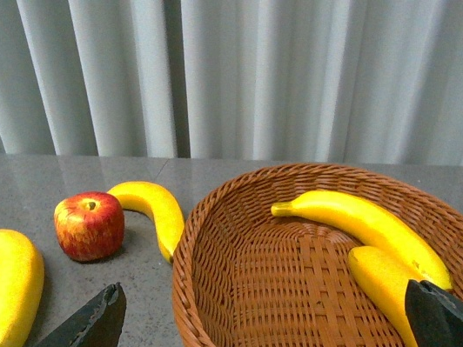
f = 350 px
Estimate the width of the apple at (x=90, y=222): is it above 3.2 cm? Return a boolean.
True
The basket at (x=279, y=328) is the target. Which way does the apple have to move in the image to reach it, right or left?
Right.
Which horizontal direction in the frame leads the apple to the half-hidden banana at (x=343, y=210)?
Right.
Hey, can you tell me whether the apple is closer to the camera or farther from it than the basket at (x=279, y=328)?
Farther.
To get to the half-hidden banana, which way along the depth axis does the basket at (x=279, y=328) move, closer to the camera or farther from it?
Farther.
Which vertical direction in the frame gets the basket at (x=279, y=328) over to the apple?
Up.
